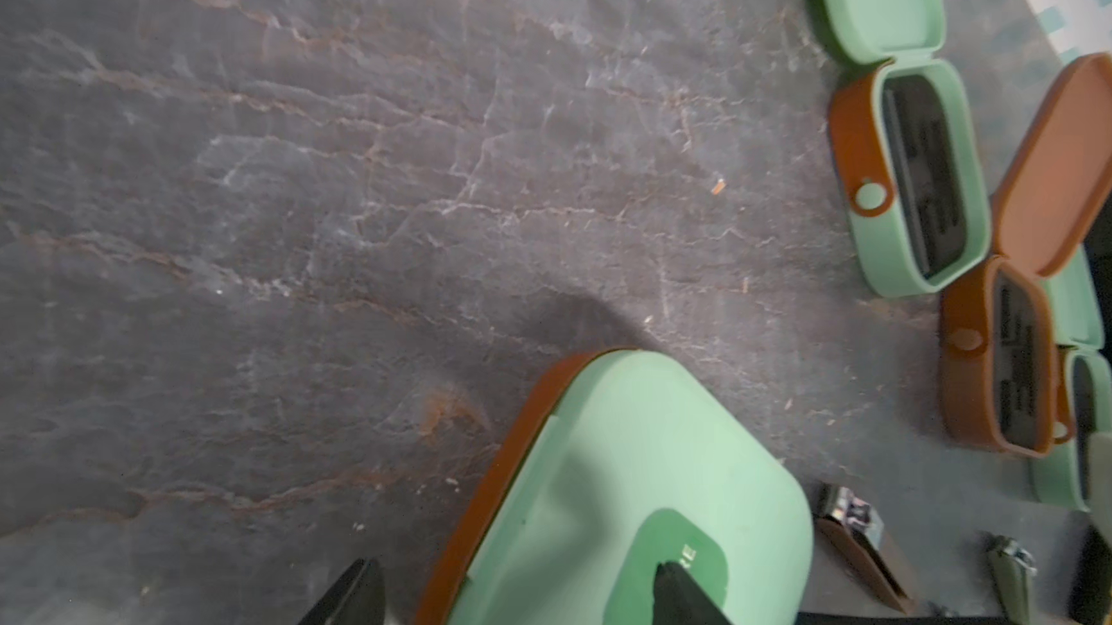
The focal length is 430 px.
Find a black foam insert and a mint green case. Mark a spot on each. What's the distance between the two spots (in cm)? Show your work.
Black foam insert: pixel (1016, 380), depth ~ 26.7 cm
Mint green case: pixel (647, 479), depth ~ 11.4 cm
Offset in the image plane ~ 27.7 cm
Depth offset = 26.7 - 11.4 = 15.3 cm
Total distance = sqrt(offset in the image plane**2 + depth offset**2) = sqrt(27.7**2 + 15.3**2) = 31.6 cm
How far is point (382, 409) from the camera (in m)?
0.112
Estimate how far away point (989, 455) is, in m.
0.277
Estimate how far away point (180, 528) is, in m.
0.093
